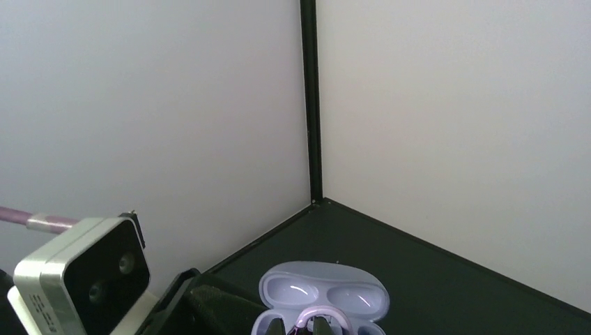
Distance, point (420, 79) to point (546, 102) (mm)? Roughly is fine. 218 millimeters
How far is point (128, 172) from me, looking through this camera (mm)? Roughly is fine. 579 millimeters
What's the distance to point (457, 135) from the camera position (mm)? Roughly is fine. 612 millimeters
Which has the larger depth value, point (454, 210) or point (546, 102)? point (454, 210)
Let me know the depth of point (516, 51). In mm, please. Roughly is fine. 493 millimeters
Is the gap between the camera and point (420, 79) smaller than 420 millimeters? nope
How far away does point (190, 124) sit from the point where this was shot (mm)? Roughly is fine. 642 millimeters
